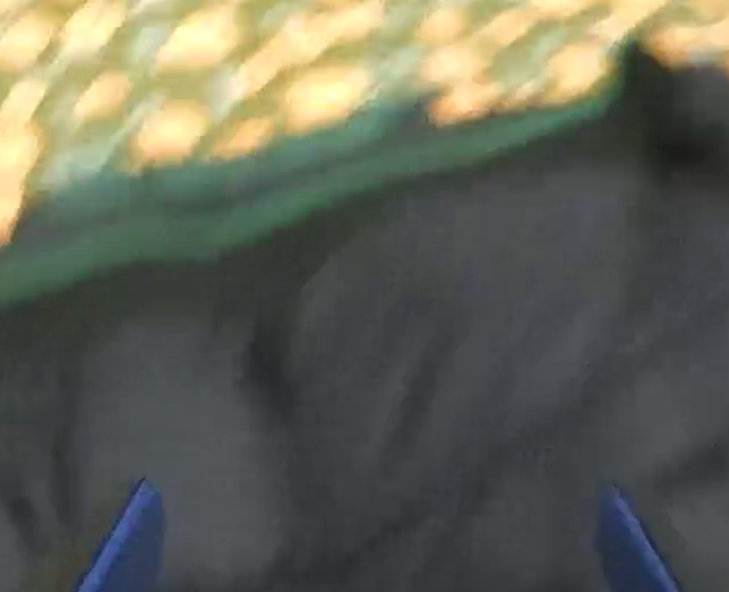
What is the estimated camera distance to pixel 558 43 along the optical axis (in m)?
0.473

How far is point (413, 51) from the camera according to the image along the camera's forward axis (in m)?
0.442

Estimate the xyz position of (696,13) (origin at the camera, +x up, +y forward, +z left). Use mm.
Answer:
(249, 522, -289)

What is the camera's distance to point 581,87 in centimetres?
45.3

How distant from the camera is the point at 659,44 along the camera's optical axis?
48.8 centimetres

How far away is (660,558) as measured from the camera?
8.5 cm

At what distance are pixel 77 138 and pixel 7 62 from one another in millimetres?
93

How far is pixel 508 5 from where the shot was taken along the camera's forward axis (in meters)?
0.489

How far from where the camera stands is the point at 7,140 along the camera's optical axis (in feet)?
1.169

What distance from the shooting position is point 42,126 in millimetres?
366

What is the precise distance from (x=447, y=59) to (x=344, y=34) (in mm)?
71

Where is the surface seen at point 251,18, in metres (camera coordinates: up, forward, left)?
(0.188, 0.441, 0.077)

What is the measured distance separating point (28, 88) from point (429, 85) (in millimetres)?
252

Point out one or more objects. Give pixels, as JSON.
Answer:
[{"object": "black jacket", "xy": [439, 463]}]
